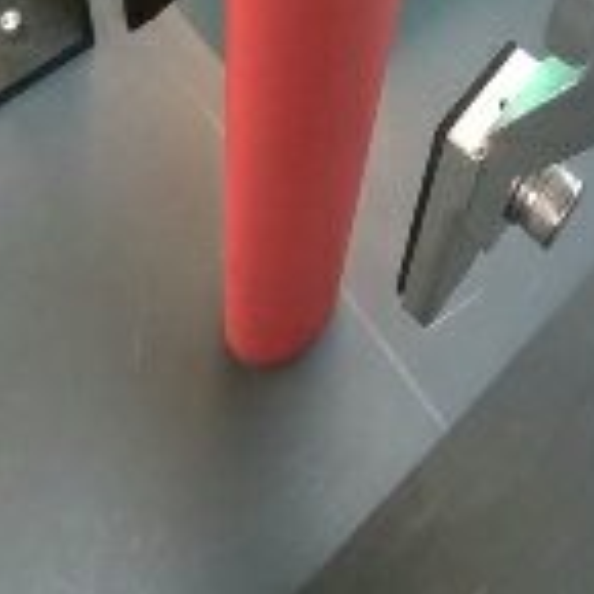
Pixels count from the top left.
Relative to the camera, the spot at (518, 510) sits at a depth of 0.189 metres.
The camera is separated from the spot at (247, 317) by 0.223 metres.
Seen from the camera, the spot at (2, 514) lies at a depth of 0.214 metres.
The spot at (43, 370) appears at a camera distance of 0.234 metres.
The spot at (542, 325) has a depth from the camera of 0.263 metres.
